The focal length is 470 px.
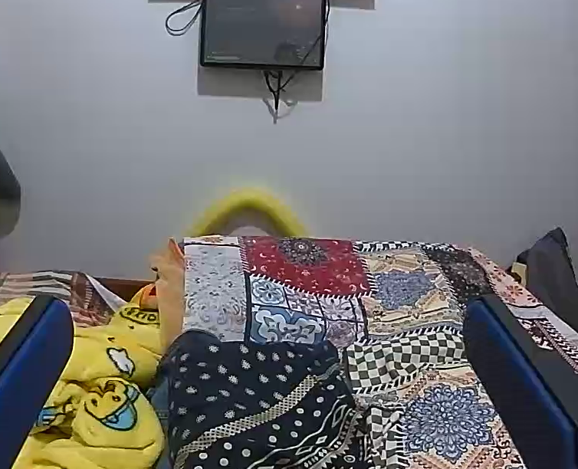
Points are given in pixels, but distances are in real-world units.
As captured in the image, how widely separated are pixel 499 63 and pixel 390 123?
49.1 cm

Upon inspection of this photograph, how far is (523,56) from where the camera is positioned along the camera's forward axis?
4.994 ft

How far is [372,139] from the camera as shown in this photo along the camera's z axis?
62.17 inches

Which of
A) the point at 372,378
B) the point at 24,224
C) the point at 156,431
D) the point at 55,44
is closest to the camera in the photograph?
the point at 156,431

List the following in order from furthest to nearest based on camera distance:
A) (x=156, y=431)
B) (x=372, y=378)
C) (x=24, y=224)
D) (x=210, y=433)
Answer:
(x=24, y=224)
(x=372, y=378)
(x=156, y=431)
(x=210, y=433)

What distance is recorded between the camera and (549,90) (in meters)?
1.577

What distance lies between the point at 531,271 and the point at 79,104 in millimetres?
1759

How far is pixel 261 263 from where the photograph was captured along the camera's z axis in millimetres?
832

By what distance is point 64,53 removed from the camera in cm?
137.5

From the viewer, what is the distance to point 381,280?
0.888 metres

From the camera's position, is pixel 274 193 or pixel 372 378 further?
pixel 274 193

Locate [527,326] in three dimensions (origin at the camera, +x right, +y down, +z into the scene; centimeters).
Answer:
(44.6, 18.6, 79.5)

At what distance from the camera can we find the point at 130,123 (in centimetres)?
148.2

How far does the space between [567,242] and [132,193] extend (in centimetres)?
179.6

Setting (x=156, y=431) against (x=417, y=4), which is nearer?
(x=156, y=431)

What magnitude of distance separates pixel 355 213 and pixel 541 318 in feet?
2.987

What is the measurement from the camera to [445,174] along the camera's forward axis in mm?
1648

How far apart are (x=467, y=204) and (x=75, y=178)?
4.731 ft

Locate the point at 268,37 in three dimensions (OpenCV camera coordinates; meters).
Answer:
(-0.060, -0.607, 1.366)

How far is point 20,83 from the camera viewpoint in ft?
4.549

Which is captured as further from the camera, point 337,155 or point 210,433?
point 337,155

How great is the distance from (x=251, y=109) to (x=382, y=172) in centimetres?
50.6

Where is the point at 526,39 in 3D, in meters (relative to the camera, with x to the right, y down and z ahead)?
(0.912, -0.702, 1.502)
